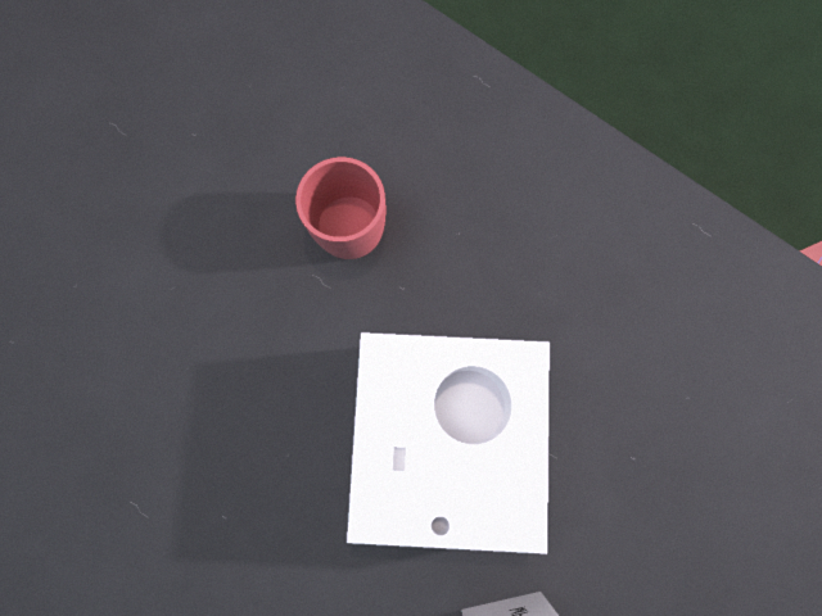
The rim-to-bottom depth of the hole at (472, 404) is 0.026 m.
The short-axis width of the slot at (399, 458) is 0.006 m.
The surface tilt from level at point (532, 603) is 90°.
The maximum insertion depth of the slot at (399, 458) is 0.005 m.
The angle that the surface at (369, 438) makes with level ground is 0°.
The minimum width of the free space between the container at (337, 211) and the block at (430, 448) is 0.048 m.
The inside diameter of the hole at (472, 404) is 0.036 m.
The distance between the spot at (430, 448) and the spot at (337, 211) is 0.150 m.
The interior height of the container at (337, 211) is 0.043 m.
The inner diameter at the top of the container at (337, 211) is 0.040 m.
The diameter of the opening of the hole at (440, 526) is 0.008 m.
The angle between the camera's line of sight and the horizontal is 79°.
